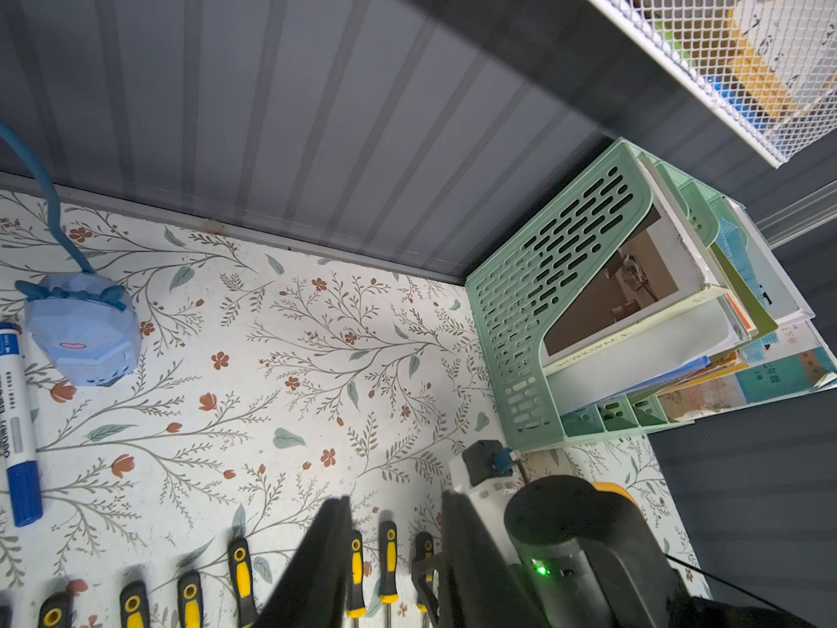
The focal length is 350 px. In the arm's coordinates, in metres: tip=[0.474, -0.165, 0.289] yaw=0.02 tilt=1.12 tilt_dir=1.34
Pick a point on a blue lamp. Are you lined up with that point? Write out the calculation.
Blue lamp: pixel (82, 326)
Spot straight below the gripper: (246, 549)
Error right in the picture: about -0.140 m
Error up in the picture: about 0.112 m
Picture right, in the arm's axes = (cos(yaw), sin(yaw)) = (cos(0.02), sin(0.02)) = (1.000, 0.020)
Picture up, in the arm's axes = (-sin(yaw), cos(yaw)) = (-0.020, 1.000)
Move = error right * picture right + error up * picture up = -0.140 * (1.000, 0.020) + 0.112 * (-0.020, 1.000) = (-0.142, 0.109) m
New position = tip + move = (0.474, -0.165) + (-0.142, 0.109) = (0.332, -0.056) m
Distance to move = sqrt((-0.142)^2 + 0.109^2) = 0.179 m
Lined up (within 0.02 m)? 0.179 >= 0.02, so no
